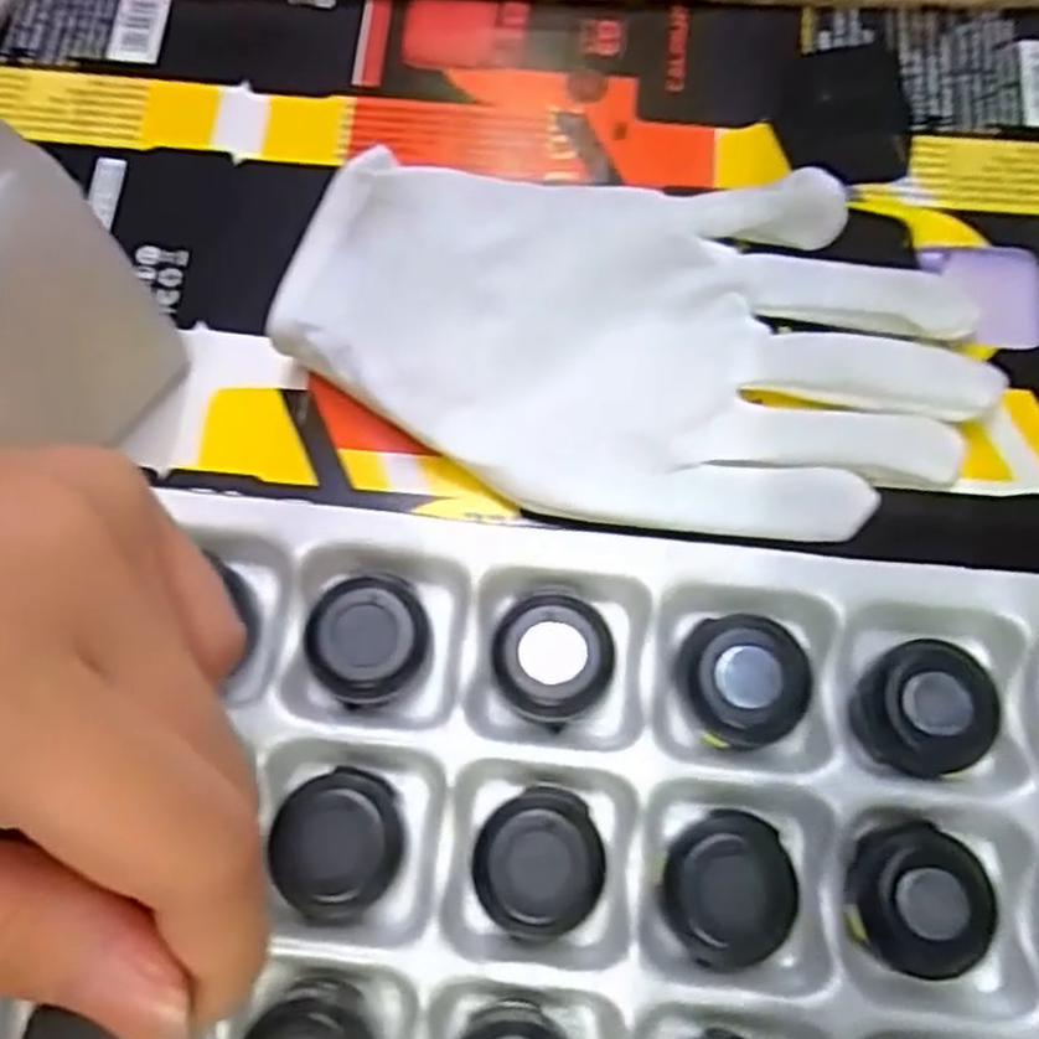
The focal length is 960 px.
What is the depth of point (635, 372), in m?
0.23
